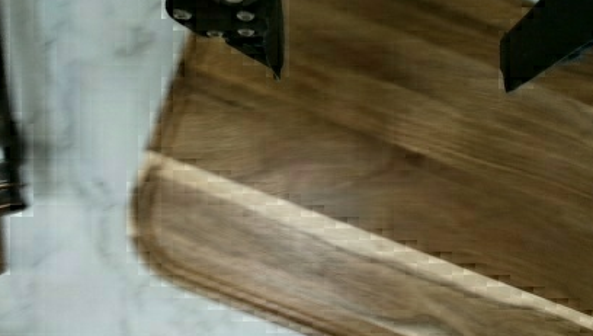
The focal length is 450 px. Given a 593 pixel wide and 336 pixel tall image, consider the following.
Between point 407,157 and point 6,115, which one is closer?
point 6,115

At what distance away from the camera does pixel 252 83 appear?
348mm

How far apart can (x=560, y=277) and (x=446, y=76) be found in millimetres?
182

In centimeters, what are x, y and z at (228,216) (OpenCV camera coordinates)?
(-5.1, 3.6, 34.0)

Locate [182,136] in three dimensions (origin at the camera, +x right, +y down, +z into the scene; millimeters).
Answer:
(-87, -24, 342)

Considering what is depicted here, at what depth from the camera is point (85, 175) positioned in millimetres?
350

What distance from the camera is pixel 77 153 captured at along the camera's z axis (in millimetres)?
351

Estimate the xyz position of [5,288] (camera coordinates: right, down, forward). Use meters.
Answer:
(-0.220, 0.091, 0.341)

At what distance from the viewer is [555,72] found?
0.364 m

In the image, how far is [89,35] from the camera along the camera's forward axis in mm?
357

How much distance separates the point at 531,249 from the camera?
35.3 cm

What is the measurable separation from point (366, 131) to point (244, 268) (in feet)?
0.462

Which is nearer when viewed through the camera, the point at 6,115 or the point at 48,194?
the point at 6,115

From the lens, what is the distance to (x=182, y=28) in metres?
0.360

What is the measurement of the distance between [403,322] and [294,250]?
0.100m

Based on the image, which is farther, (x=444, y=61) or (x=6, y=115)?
(x=444, y=61)

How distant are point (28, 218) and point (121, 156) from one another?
0.083m

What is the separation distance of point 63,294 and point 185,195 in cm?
12.0

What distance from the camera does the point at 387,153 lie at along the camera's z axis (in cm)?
35.0

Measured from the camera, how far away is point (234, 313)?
0.346m

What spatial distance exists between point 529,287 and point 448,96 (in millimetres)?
163
